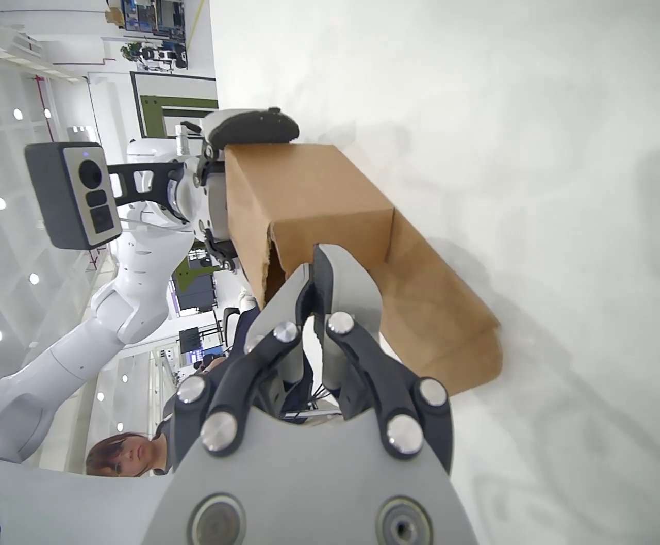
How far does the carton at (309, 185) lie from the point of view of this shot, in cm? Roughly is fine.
14 cm
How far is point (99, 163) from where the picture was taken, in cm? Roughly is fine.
16 cm
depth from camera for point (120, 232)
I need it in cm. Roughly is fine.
18 cm
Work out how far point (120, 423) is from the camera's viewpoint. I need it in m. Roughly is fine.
4.26 m
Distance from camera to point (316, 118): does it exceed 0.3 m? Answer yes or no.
No
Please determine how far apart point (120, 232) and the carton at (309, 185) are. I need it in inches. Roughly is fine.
6 in
